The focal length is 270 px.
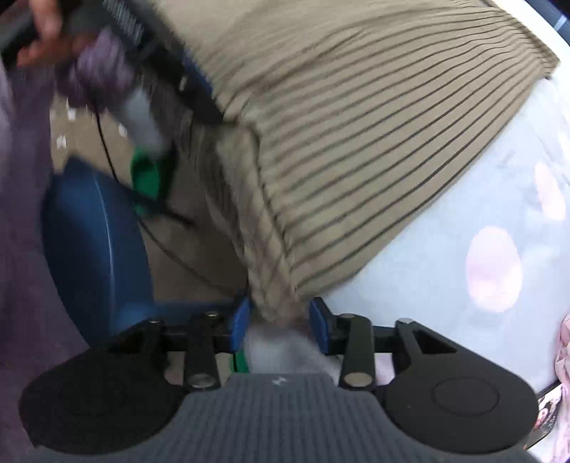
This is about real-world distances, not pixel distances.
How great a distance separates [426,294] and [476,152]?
0.139 metres

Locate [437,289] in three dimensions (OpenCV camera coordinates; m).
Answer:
(0.112, 0.037, 0.171)

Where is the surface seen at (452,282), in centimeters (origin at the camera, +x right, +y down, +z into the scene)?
(12.6, 3.3, 17.2)

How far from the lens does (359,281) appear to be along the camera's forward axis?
175mm

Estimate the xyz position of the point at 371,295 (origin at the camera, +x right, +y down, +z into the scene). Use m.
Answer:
(0.058, 0.039, 0.173)

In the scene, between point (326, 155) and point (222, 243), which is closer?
point (326, 155)

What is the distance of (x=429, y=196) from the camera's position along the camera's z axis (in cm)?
18.1

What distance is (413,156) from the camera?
185 mm

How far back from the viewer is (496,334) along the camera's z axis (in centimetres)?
16.3

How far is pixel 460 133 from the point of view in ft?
0.619

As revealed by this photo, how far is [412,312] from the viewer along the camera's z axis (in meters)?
0.169

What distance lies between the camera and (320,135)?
189 mm

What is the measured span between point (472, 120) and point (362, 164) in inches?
5.47

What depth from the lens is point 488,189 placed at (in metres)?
0.186

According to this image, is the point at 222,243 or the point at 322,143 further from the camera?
the point at 222,243

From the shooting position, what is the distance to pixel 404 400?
0.156 ft

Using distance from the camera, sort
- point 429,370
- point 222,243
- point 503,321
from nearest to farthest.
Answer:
point 429,370 → point 503,321 → point 222,243

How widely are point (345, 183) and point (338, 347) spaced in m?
0.123

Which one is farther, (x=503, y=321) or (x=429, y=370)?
(x=503, y=321)

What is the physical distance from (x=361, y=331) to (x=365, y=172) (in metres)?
0.130

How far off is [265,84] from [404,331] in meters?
0.210

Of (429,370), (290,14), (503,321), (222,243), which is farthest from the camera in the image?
(222,243)

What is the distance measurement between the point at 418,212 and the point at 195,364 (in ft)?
0.581
